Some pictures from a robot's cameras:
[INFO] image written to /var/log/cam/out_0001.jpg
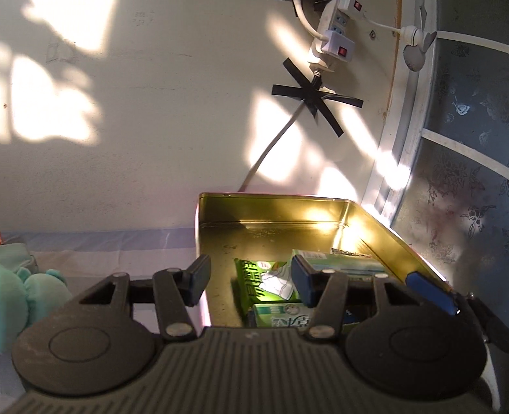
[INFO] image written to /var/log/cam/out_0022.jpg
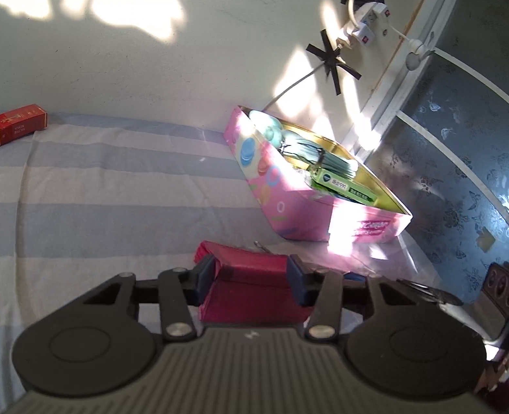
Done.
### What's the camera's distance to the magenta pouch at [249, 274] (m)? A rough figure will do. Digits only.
0.14

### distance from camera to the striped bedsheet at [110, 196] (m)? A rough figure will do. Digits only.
0.21

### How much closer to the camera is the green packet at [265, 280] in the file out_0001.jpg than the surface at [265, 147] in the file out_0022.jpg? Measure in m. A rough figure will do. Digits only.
0.05

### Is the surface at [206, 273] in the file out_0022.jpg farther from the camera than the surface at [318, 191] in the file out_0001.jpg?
no

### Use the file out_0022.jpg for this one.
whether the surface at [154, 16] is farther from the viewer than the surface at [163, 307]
yes

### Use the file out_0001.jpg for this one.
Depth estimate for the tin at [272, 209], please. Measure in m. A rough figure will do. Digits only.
0.44

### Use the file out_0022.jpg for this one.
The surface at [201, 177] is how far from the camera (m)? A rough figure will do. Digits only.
0.32

